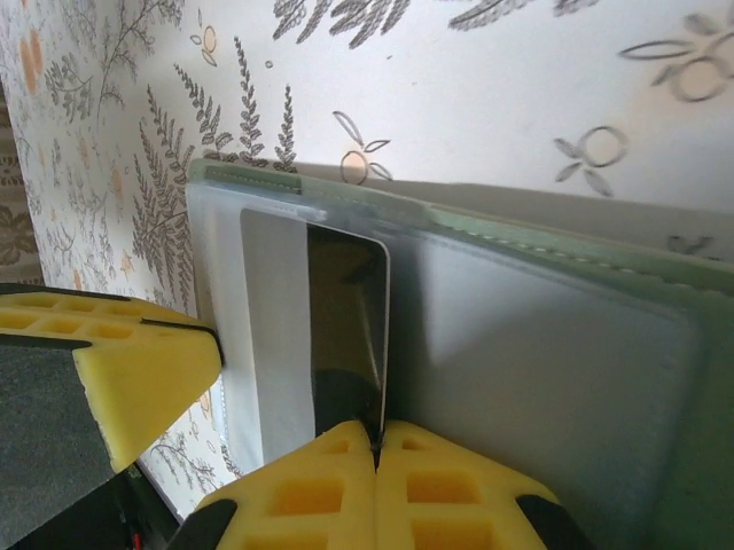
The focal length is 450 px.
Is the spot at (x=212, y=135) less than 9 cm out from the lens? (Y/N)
N.
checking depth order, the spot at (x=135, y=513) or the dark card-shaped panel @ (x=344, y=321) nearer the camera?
The dark card-shaped panel @ (x=344, y=321).
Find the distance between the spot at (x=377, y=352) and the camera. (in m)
0.092 m.
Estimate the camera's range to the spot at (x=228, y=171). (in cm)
13.9 cm.
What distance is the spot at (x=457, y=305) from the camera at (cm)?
8.0 cm.
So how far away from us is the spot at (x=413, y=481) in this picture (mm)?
70 mm.
